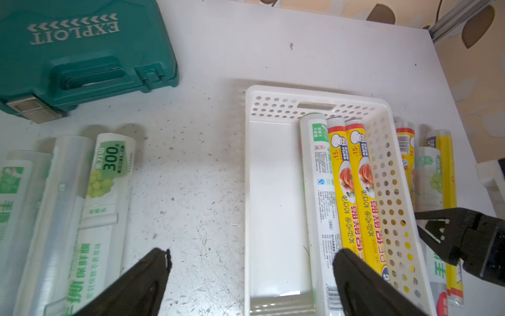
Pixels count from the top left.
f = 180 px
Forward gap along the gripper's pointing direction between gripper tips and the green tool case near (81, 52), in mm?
Along the gripper's pointing direction, the green tool case lies ahead of the fingertips by 236 millimetres.
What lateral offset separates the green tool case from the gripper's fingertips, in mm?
Relative to the jaws, the side-to-side position of the green tool case is 252 millimetres to the left.
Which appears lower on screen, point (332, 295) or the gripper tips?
Point (332, 295) is lower in the image.
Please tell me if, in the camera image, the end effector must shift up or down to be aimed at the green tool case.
In image space, the end effector points at the green tool case after moving up.
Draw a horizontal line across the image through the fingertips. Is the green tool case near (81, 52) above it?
Yes.
